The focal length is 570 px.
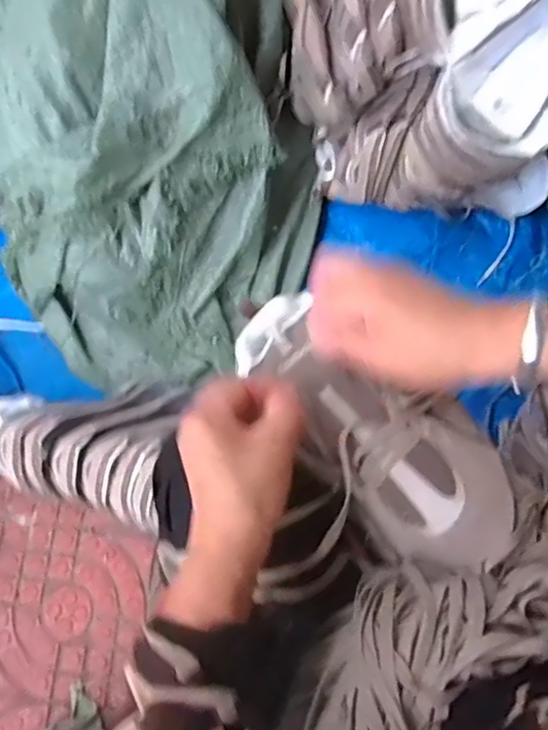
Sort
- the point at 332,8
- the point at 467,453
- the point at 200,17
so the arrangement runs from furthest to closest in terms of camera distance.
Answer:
the point at 332,8 → the point at 200,17 → the point at 467,453

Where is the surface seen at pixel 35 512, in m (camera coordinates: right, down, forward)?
(-0.386, 0.239, 0.925)

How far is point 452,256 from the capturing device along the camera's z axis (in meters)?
0.992

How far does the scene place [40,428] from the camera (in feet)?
2.606

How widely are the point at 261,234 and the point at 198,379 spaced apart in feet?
0.833

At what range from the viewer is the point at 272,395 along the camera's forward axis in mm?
360

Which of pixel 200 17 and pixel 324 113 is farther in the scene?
pixel 324 113

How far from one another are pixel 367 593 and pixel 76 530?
67.1 centimetres

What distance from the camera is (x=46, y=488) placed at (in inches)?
32.09

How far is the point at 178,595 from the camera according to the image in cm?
30.6

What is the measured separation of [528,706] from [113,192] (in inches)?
30.39

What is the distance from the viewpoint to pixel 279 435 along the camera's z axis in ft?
1.131

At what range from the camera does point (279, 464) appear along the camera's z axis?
0.338 meters

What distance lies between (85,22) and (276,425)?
0.691 meters

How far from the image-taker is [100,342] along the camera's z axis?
3.214 feet

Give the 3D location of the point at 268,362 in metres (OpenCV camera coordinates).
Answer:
(-0.004, -0.002, 0.434)

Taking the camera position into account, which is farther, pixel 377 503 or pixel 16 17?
pixel 16 17

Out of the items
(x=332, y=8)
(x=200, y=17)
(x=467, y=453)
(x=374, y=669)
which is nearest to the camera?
(x=374, y=669)

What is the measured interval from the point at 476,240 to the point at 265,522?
0.820 metres

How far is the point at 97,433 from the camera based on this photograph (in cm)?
78.9

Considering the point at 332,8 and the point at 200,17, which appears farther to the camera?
the point at 332,8

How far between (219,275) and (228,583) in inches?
27.48

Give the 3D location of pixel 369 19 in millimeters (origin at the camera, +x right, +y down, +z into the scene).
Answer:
(133, -482, 807)
